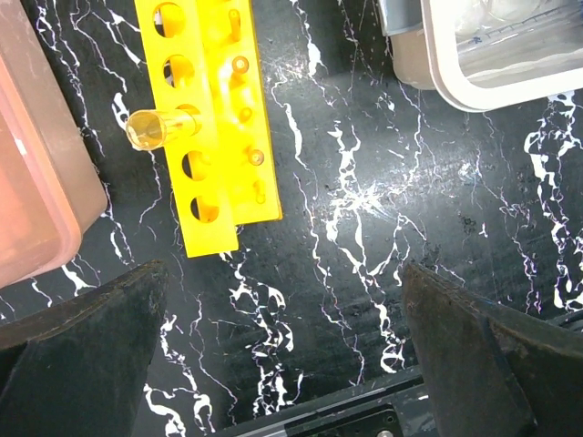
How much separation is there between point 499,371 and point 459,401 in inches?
0.93

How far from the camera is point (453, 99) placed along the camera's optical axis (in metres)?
0.231

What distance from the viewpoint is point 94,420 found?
0.093 meters

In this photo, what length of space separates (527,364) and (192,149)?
0.244 meters

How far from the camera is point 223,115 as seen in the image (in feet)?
1.127

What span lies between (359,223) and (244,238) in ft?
0.378

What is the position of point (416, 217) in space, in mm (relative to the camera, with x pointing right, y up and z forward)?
(127, 1, 399)

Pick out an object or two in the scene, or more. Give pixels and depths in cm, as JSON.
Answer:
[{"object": "yellow tube rack", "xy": [206, 119], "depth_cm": 27.1}]

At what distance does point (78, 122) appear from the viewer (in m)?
0.349

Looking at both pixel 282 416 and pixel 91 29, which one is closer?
pixel 91 29

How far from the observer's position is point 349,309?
0.418 metres

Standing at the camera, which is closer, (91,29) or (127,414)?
(127,414)

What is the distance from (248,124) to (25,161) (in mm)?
173

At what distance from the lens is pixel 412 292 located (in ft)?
0.448

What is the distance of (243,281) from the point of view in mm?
400

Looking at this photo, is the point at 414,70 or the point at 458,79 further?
the point at 414,70

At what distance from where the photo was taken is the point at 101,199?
34.7 centimetres

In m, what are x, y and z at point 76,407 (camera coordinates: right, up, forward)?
(-0.047, -0.041, 0.085)
